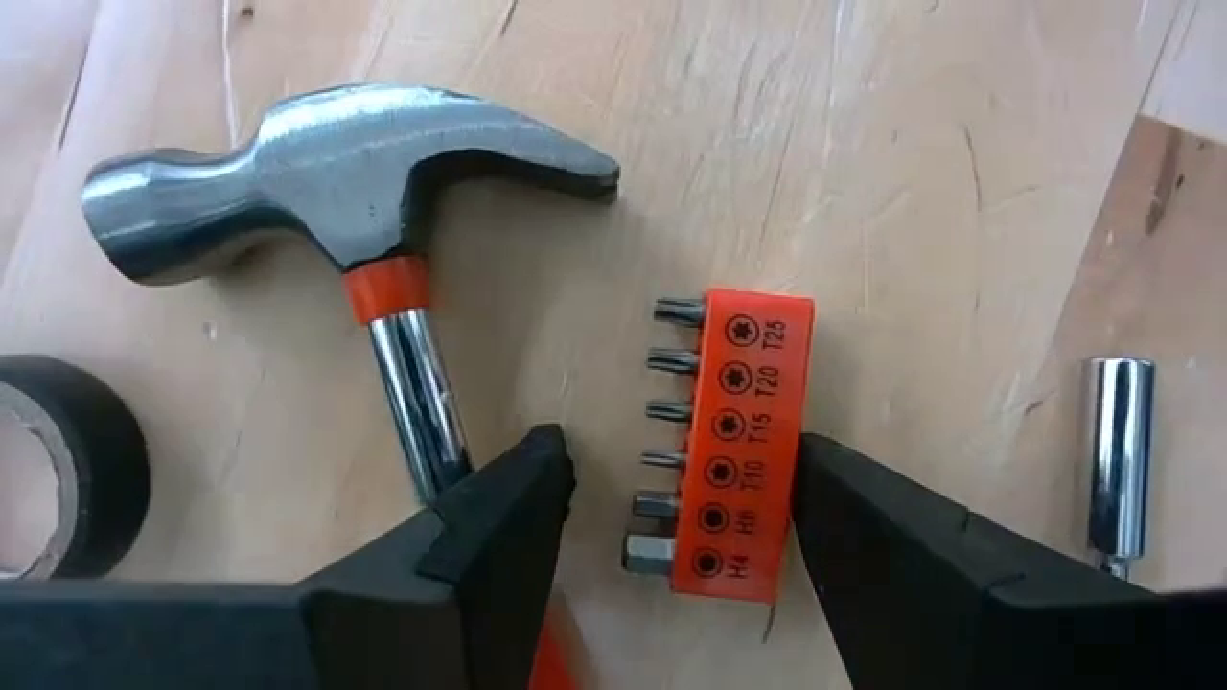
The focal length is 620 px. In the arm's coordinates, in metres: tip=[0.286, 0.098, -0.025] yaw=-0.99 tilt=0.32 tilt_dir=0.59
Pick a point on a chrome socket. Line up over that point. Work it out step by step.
Chrome socket: pixel (1116, 460)
Where the gripper would land: (676, 458)
Offset right in the image: about 0.070 m
Offset up in the image: about 0.001 m
Image right, in the arm's axes = (cos(yaw), sin(yaw)) = (cos(-0.99), sin(-0.99)) = (0.549, -0.836)
Image up, in the arm's axes = (-sin(yaw), cos(yaw)) = (0.836, 0.549)
Move = offset right * image right + offset up * image up = 0.070 * (0.549, -0.836) + 0.001 * (0.836, 0.549) = (0.039, -0.058) m
Target = tip + move = (0.286, 0.098) + (0.039, -0.058) = (0.325, 0.040) m
Distance to move = sqrt(0.039^2 + (-0.058)^2) = 0.070 m
Already lined up (within 0.02 m)? 0.070 >= 0.02, so no
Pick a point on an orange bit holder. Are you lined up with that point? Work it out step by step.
Orange bit holder: pixel (739, 441)
Where the gripper would land: (676, 458)
Offset right in the image: about 0.007 m
Offset up in the image: about 0.006 m
Image right, in the arm's axes = (cos(yaw), sin(yaw)) = (cos(-0.99), sin(-0.99)) = (0.549, -0.836)
Image up, in the arm's axes = (-sin(yaw), cos(yaw)) = (0.836, 0.549)
Move = offset right * image right + offset up * image up = 0.007 * (0.549, -0.836) + 0.006 * (0.836, 0.549) = (0.009, -0.003) m
Target = tip + move = (0.286, 0.098) + (0.009, -0.003) = (0.295, 0.095) m
Distance to move = sqrt(0.009^2 + (-0.003)^2) = 0.009 m
Lined up (within 0.02 m)? 0.009 < 0.02, so yes
